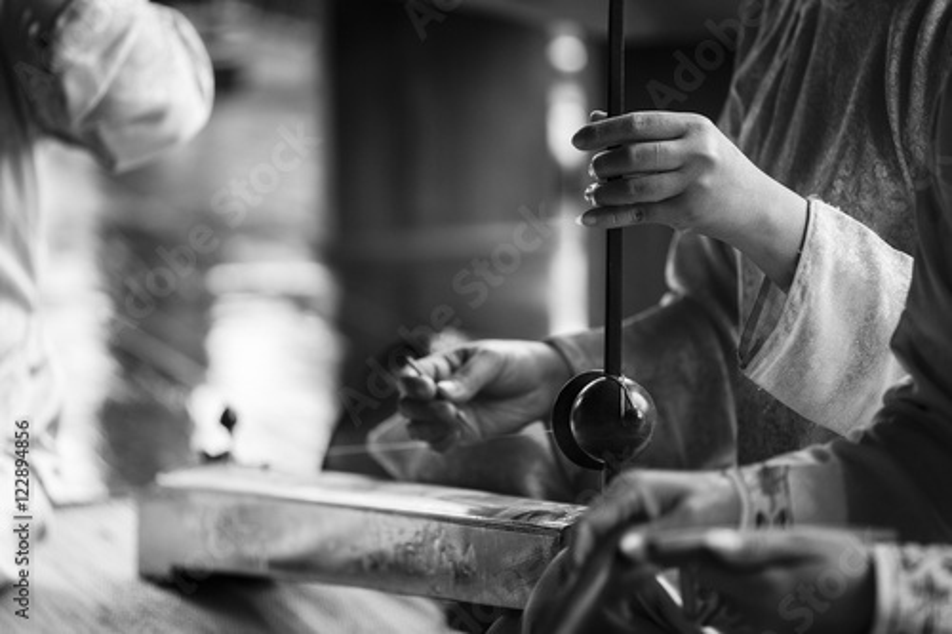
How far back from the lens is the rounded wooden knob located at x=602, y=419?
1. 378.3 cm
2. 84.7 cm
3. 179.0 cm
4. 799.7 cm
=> 3.
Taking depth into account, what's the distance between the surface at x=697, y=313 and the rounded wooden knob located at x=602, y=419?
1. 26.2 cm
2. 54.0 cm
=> 2.
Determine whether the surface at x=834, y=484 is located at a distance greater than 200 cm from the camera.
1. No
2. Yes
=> 1.
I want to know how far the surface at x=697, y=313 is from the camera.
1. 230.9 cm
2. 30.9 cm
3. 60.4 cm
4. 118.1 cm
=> 1.
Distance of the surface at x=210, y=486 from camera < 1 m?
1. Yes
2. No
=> 2.
